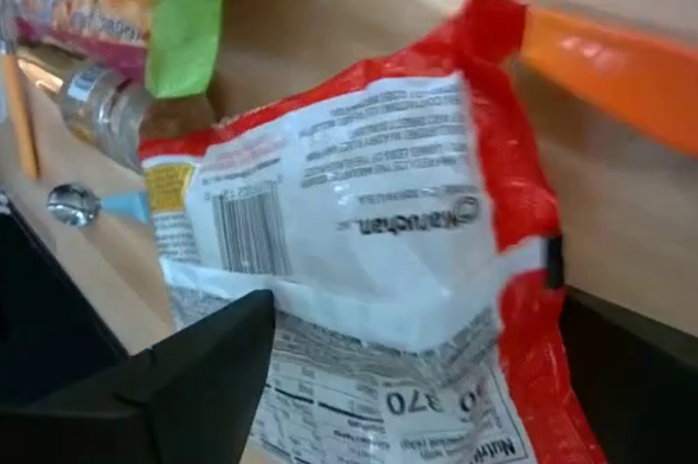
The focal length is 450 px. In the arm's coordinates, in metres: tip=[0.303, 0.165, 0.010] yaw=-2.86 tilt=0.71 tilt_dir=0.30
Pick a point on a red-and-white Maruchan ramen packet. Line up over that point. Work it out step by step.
Red-and-white Maruchan ramen packet: at (360, 202)
Where the gripper would land: (424, 312)
Error right in the image ~ -0.002 m
Error up in the image ~ 0.032 m
Image right, in the arm's axes = (cos(yaw), sin(yaw)) = (cos(-2.86), sin(-2.86)) = (-0.961, -0.278)
Image up, in the arm's axes = (-sin(yaw), cos(yaw)) = (0.278, -0.961)
Move = error right * image right + error up * image up = -0.002 * (-0.961, -0.278) + 0.032 * (0.278, -0.961) = (0.011, -0.030) m
Goal = tip + move = (0.303, 0.165) + (0.011, -0.030) = (0.314, 0.135) m
Distance to move = sqrt(0.011**2 + (-0.030)**2) = 0.032 m
Lined up before the move (within 0.02 m)? 0.032 >= 0.02, so no
